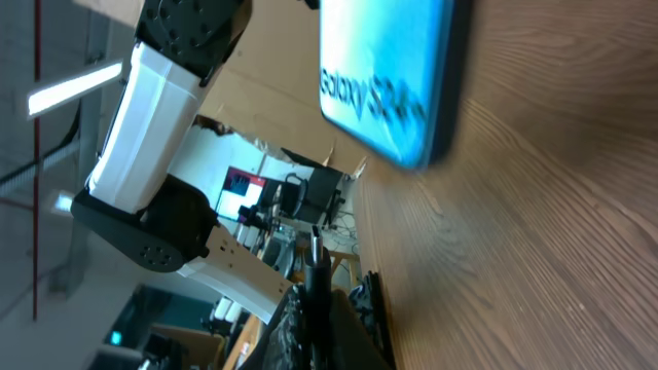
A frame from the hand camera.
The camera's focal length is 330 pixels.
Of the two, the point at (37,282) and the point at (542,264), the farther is the point at (37,282).
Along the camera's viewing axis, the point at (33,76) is 8.8 feet out.
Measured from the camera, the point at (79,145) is 10.6 feet away.
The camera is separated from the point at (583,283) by 0.9 feet.
